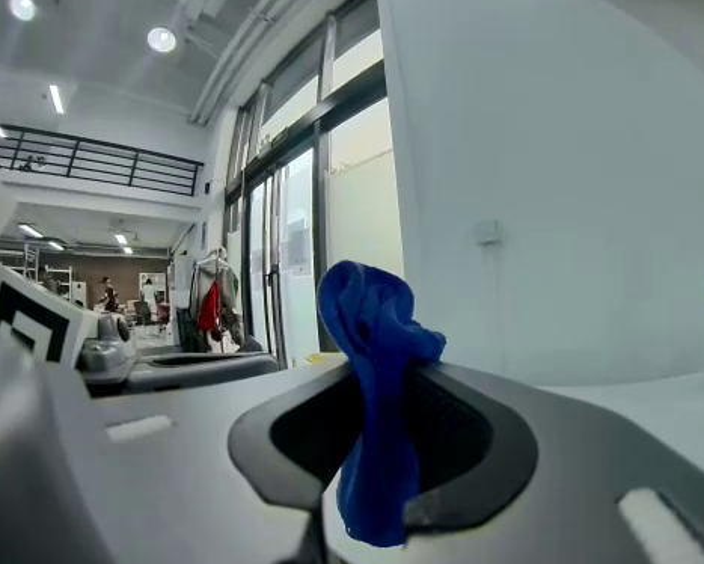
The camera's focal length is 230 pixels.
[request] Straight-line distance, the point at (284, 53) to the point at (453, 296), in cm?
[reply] 408.3
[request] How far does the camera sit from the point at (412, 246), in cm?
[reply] 89.0
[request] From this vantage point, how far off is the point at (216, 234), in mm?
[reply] 3434
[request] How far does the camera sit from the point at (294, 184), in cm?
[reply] 206.5
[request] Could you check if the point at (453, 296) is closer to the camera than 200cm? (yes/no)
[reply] yes
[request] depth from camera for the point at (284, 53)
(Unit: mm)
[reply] 2405
